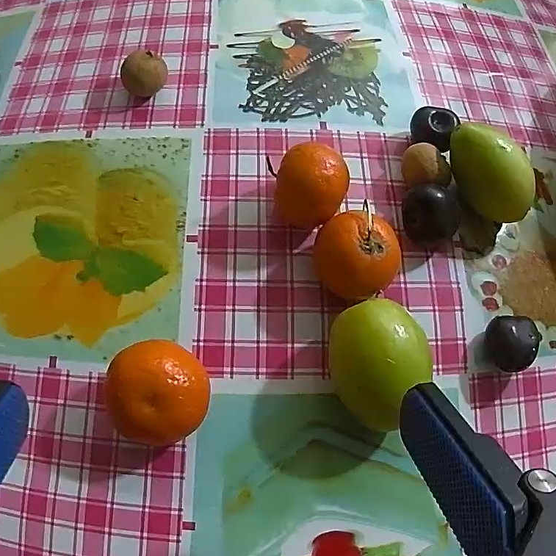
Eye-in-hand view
Input: Counting pixel columns from the left edge, does the green fruit at (x=380, y=355) sit in a lower-numbered column than the orange at (x=156, y=385)?
Output: no
Input: Suppose the small brown fruit at (x=144, y=70) and the green fruit at (x=380, y=355) traded spots. Would the small brown fruit at (x=144, y=70) then be farther from the camera than the green fruit at (x=380, y=355)?
Output: no
Input: If a divider is placed between the green fruit at (x=380, y=355) and the orange at (x=156, y=385), on which side of it in the image does the green fruit at (x=380, y=355) end up, left or right?
Output: right
Input: If a radar at the camera scanned the scene, which of the small brown fruit at (x=144, y=70) or the green fruit at (x=380, y=355) would give the longer echo delay?
Output: the small brown fruit
Input: Treating the image as a 2D array with row 0 at the bottom, is the small brown fruit at (x=144, y=70) in a higher-numbered row than the green fruit at (x=380, y=355)?
Output: yes
